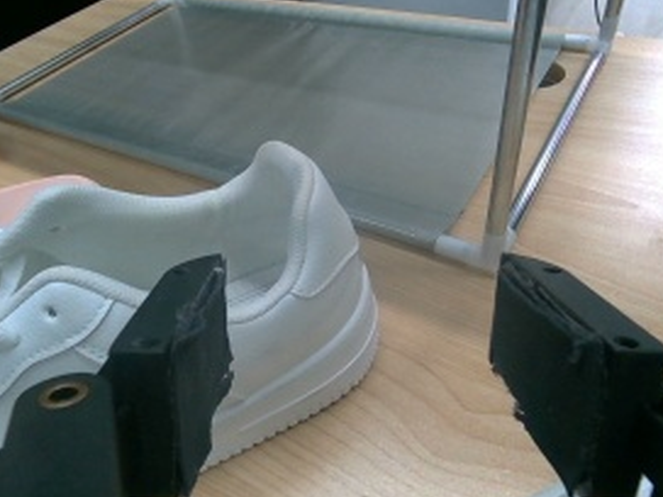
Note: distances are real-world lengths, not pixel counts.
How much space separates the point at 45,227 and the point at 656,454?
0.194m

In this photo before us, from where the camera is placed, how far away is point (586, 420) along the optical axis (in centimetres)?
7.3

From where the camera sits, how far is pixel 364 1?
72.65 inches

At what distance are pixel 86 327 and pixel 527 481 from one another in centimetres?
16.9

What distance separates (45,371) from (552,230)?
0.835 feet

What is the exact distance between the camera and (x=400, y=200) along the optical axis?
0.321 metres

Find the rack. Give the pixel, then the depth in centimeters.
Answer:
(288, 105), 41.8 centimeters

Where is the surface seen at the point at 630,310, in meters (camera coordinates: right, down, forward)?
(0.141, 0.029, 0.252)

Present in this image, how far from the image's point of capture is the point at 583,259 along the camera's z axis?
0.912 ft

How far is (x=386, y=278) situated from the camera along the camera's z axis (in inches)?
11.11

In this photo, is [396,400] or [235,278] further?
[235,278]

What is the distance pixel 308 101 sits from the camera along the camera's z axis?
1.374 ft

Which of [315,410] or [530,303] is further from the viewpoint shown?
[315,410]

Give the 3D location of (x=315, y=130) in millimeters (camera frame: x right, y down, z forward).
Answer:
(-12, -86, 389)

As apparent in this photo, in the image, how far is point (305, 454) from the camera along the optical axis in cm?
21.8

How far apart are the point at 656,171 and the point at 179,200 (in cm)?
27.7

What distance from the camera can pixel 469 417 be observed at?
22.2cm

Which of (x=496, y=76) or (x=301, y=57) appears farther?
(x=301, y=57)
